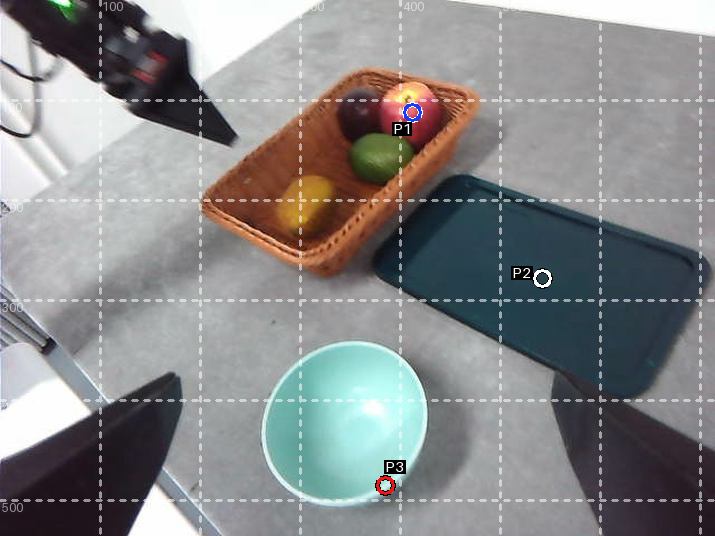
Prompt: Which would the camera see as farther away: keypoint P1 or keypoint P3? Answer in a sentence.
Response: I think keypoint P1.

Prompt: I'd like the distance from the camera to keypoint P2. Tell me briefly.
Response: Looks like 45.6 centimetres.

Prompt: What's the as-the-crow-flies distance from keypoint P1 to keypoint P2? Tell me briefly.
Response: Straight line: 22.4 centimetres.

